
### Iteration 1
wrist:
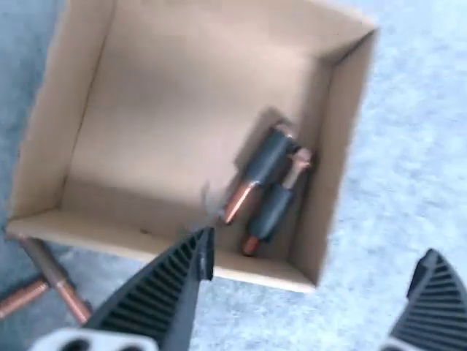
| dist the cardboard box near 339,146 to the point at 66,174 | 171 millimetres |

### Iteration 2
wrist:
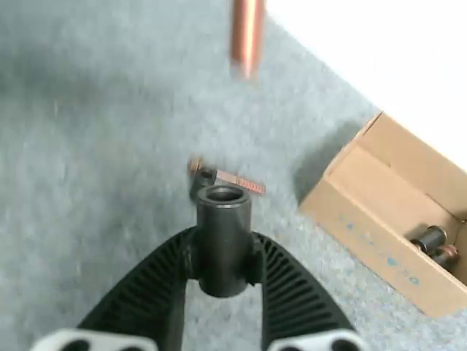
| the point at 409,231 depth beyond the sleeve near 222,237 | 234 millimetres |
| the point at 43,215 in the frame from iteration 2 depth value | 234 millimetres |
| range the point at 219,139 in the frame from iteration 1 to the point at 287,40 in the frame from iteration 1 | 81 millimetres |
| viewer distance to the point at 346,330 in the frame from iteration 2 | 78 millimetres |
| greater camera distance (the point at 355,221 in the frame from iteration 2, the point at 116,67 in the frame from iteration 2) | the point at 116,67 in the frame from iteration 2 |
